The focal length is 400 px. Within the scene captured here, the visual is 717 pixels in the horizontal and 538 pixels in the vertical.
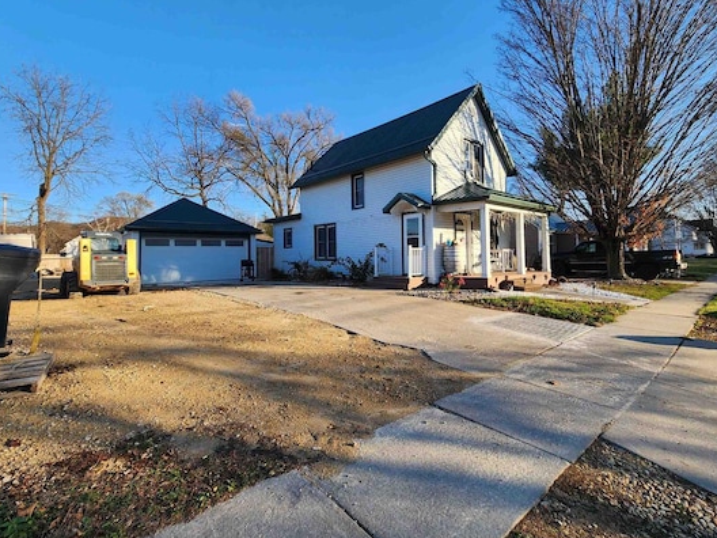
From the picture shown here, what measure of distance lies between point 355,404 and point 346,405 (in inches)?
3.3

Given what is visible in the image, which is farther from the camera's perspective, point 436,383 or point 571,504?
point 436,383

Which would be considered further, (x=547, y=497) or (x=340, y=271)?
(x=340, y=271)

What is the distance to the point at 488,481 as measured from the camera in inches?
105

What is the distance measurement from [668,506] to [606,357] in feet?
11.5

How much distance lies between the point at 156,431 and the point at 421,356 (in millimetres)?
3324

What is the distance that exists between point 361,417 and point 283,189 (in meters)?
33.1

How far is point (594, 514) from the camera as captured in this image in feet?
7.85

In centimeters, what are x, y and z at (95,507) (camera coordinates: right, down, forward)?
(-145, 131, 234)

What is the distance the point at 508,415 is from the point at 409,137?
13804mm

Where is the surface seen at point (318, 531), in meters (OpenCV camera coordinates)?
(-0.20, 1.36, 2.16)

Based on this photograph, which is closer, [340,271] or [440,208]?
[440,208]

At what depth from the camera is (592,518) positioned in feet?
7.71

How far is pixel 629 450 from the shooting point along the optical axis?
3146 millimetres

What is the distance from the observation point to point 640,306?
1026 centimetres

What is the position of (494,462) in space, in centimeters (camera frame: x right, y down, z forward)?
(99, 138, 290)

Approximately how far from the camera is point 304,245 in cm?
2004

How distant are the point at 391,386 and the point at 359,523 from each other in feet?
7.05

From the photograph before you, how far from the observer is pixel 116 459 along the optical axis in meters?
2.84

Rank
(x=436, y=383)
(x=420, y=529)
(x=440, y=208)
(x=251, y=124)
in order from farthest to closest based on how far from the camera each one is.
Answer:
(x=251, y=124) → (x=440, y=208) → (x=436, y=383) → (x=420, y=529)

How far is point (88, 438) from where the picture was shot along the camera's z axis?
3.15 m

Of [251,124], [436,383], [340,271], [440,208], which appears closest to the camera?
[436,383]

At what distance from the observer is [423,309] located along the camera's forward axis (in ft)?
30.5
